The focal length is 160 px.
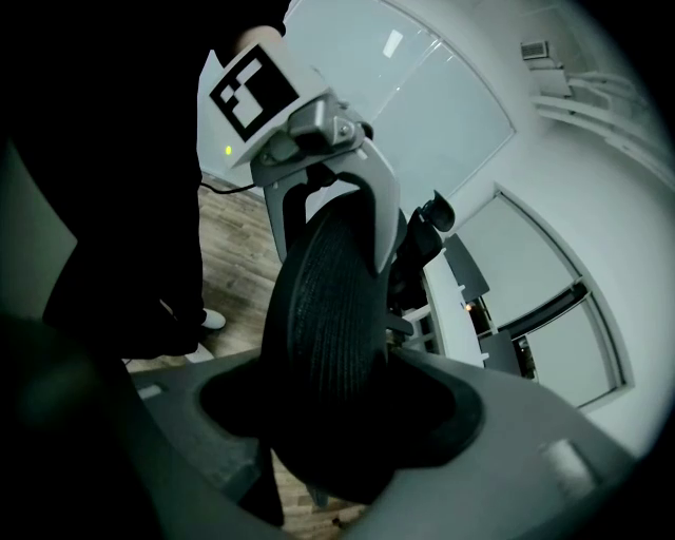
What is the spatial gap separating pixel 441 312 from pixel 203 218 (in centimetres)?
207.4

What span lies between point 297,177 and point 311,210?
1792 millimetres

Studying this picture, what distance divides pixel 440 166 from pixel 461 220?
30.47 inches

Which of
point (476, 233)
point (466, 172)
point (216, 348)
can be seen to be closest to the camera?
point (216, 348)

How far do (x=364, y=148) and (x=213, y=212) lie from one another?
1.792 m

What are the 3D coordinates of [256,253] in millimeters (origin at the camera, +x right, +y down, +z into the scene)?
(-721, -134, 1319)

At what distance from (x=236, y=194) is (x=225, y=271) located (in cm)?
103.8

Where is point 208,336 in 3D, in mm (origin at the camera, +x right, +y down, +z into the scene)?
(-851, 448, 825)

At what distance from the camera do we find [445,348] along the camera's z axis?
0.702m

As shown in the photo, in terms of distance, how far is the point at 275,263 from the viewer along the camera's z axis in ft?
4.498

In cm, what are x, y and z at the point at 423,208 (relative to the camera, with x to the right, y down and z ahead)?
(59.4, -42.1, 99.0)

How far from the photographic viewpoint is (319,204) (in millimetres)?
1722

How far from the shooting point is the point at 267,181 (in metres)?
0.124

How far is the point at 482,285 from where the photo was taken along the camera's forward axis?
3.619ft

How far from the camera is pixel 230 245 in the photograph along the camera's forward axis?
4.023ft

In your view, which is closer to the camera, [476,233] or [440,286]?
[440,286]

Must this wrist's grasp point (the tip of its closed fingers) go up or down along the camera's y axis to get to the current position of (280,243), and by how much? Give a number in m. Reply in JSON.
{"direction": "up", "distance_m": 0.079}

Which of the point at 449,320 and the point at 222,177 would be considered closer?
the point at 449,320

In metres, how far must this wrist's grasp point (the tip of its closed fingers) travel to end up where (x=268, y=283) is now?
1.260

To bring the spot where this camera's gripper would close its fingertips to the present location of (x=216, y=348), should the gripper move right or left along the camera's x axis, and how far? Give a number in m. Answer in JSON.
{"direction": "left", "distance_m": 0.772}

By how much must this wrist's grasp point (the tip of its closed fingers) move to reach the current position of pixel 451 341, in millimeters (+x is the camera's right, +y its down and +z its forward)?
(664, 366, 650)

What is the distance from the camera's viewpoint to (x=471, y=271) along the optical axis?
124.2 centimetres

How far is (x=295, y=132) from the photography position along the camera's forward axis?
7.5 centimetres

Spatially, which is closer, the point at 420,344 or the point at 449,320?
the point at 449,320

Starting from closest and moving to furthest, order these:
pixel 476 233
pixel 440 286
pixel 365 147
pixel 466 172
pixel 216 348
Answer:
pixel 365 147 → pixel 216 348 → pixel 440 286 → pixel 466 172 → pixel 476 233

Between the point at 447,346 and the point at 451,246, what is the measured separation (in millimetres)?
1290

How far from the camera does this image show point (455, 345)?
0.754 metres
